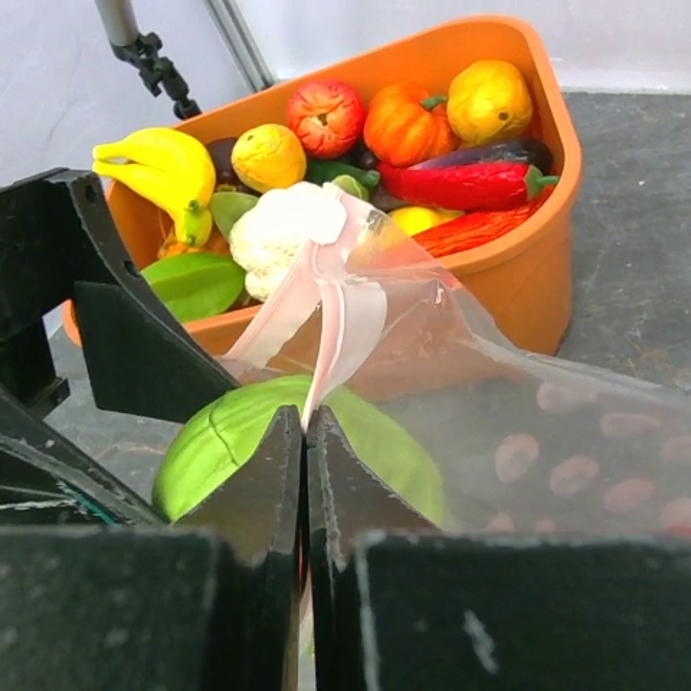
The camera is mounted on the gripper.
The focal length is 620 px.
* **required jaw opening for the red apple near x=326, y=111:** 6.4 centimetres
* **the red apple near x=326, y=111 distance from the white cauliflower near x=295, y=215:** 10.0 centimetres
